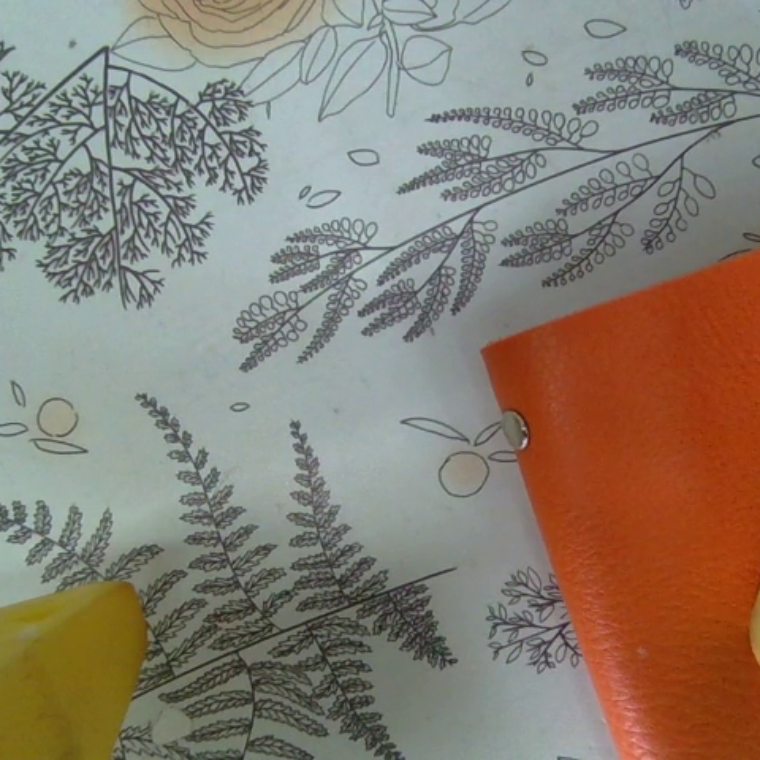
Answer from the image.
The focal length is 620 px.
Estimate how much forward motion is left before the fingertips draw even with the card holder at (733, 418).
(A) 3 centimeters (B) 7 centimeters (C) 1 centimeter (D) 2 centimeters
Answer: C
I want to know the distance between the gripper fingertips and the small metal snap. Round it.
Answer: 3 centimeters
How much left-right adjustment before the fingers are lined up with the card holder?
(A) left by 4 centimeters (B) right by 4 centimeters
Answer: B
Along the gripper frame's vertical axis, how far is the card holder from where the gripper points?
(A) down by 3 centimeters (B) up by 3 centimeters
Answer: B
